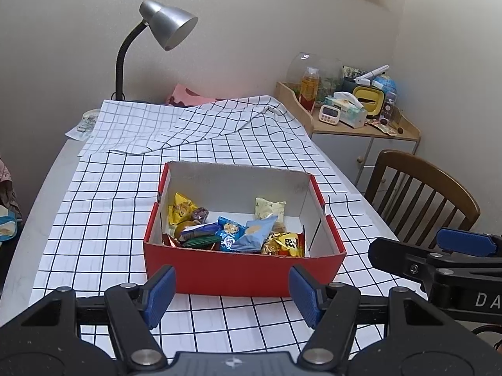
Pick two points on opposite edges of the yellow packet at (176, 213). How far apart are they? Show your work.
Physical span ≈ 5.9 cm
Edges: (170, 224), (187, 198)
Apparent span = √((187 − 170)² + (224 − 198)²) = 31 px
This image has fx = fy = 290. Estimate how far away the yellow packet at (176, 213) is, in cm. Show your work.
Distance = focal length × physical span / apparent span = 290 × 5.9 / 31 = 55.2 cm
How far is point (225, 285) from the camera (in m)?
0.418
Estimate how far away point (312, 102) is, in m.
1.039
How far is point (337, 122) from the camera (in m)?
1.066
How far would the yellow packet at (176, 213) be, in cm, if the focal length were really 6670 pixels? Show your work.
Distance = focal length × physical span / apparent span = 6670 × 5.9 / 31 = 1269.5 cm
